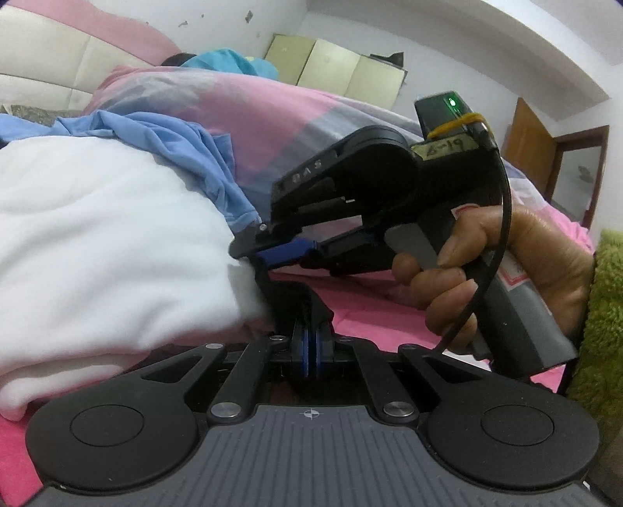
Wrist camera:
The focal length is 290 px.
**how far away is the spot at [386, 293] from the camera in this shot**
19.2 inches.

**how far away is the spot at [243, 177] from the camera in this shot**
13.6 inches.

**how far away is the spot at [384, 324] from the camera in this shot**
15.5 inches.

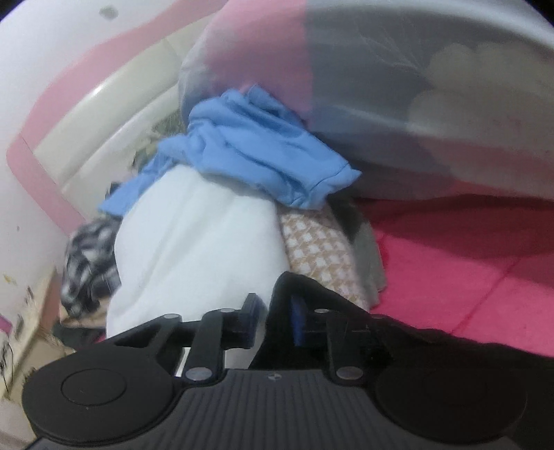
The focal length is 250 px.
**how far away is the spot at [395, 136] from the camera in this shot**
4.9 inches.

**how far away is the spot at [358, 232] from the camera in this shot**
9.2 inches.

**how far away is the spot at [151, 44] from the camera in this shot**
26.4 inches.

